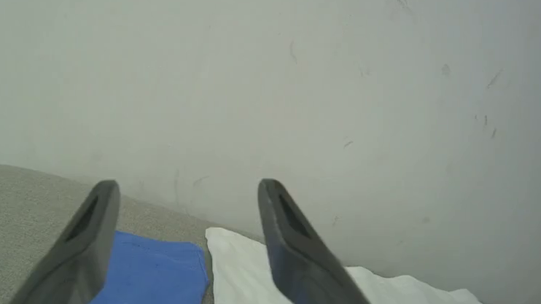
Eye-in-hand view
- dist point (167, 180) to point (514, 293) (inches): 22.3
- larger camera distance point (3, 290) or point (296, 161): point (296, 161)
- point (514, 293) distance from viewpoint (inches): 24.6
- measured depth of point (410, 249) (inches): 23.7
